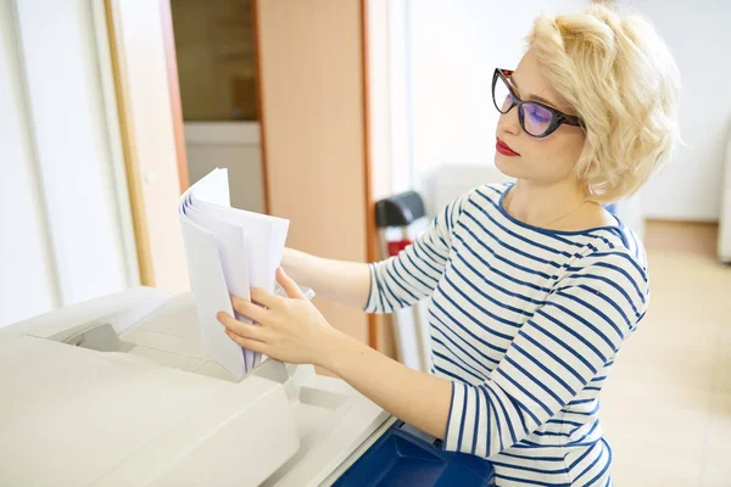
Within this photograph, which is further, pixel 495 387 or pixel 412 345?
pixel 412 345

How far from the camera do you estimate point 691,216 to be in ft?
13.6

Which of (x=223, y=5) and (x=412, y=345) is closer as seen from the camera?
(x=412, y=345)

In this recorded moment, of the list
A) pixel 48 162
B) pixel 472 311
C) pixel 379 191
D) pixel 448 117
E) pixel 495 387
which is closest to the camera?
pixel 495 387

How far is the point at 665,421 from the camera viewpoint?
2.12 meters

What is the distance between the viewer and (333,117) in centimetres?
197

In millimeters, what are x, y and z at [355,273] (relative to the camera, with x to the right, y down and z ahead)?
(-20, 57, 1138)

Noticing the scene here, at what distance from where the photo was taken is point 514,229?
93 cm

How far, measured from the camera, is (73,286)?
1.23 meters

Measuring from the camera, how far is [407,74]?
2094 mm

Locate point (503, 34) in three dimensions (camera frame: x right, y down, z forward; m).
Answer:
(0.57, -0.86, 2.46)

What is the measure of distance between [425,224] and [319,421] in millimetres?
1422

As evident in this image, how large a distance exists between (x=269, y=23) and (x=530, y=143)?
141 centimetres

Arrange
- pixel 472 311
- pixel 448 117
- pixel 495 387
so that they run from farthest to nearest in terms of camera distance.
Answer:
pixel 448 117 → pixel 472 311 → pixel 495 387

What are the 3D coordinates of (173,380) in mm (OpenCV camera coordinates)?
(-229, 163, 713)

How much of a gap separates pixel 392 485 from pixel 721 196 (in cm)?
398

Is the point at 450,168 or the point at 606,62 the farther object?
the point at 450,168

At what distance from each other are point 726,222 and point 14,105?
3548 millimetres

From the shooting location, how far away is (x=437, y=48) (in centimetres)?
229

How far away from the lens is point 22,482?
568mm

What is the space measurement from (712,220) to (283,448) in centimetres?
424

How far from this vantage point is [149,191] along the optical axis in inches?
51.7

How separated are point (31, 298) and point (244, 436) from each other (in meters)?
0.73
